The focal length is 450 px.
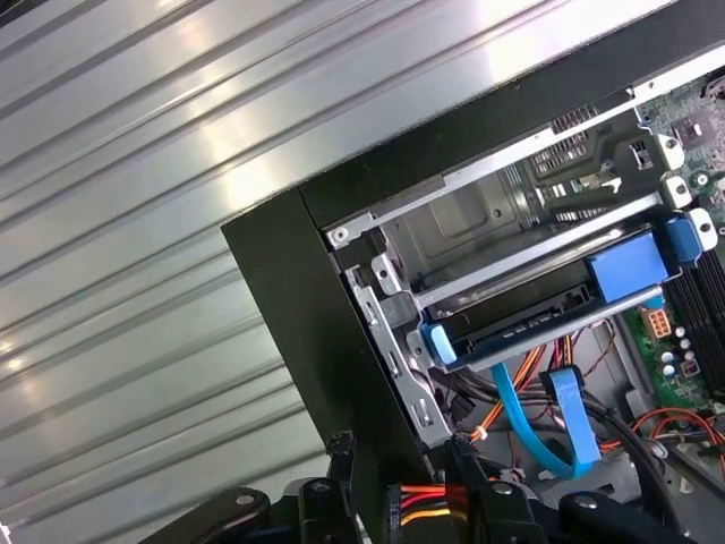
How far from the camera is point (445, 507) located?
7.01 inches

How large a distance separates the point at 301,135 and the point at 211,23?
0.110 metres

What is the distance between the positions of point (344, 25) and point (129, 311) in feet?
0.926

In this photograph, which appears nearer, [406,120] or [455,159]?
[455,159]

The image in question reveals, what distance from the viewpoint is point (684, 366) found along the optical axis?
31.4 centimetres

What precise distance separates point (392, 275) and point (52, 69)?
0.345 m

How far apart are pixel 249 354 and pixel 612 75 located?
0.304 metres

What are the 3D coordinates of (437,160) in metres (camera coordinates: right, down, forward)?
(0.028, -0.044, 0.167)

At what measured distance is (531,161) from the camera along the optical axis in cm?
31.0

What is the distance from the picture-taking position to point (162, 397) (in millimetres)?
372

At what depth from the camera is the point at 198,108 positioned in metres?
0.346

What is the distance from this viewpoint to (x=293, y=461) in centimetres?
36.9

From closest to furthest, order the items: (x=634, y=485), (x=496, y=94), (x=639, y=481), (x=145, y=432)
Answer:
(x=496, y=94)
(x=639, y=481)
(x=634, y=485)
(x=145, y=432)

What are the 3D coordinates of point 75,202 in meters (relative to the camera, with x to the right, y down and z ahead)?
(-0.234, -0.061, 0.361)

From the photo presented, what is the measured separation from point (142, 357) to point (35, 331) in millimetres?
96

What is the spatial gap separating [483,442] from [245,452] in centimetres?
19.5

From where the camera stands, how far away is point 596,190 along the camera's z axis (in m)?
0.234

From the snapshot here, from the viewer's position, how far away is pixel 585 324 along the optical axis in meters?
0.194

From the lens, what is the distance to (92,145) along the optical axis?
355mm

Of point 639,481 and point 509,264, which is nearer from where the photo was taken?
point 509,264

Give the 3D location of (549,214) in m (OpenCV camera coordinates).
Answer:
(0.134, -0.045, 0.318)

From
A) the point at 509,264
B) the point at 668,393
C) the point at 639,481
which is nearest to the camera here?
the point at 509,264

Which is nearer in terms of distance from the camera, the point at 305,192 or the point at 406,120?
the point at 305,192
